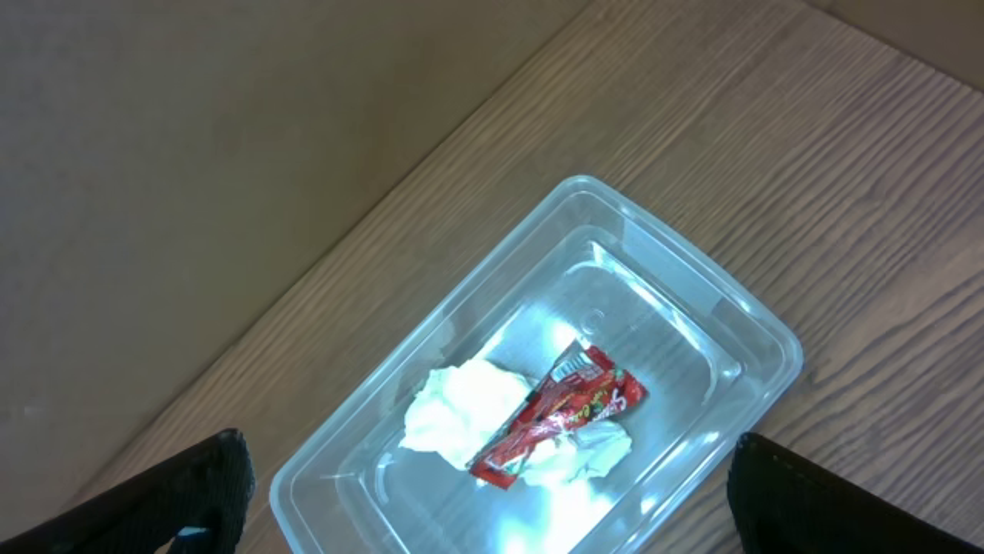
lateral correction for the red wrapper near (x=589, y=390): right
the red wrapper near (x=589, y=390) forward distance from tips along the tool axis (cm): 22.4
